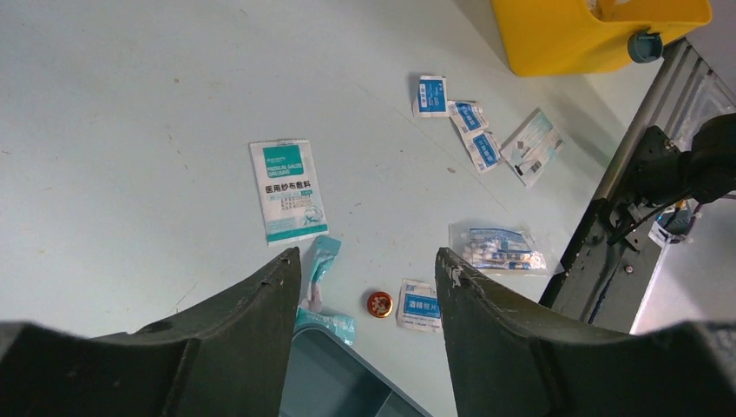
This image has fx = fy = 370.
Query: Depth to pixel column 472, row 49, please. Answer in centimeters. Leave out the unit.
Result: 48.3
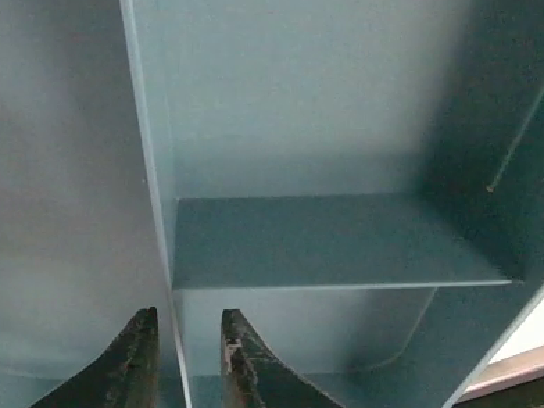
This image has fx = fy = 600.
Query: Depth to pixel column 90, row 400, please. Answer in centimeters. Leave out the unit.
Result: 8.2
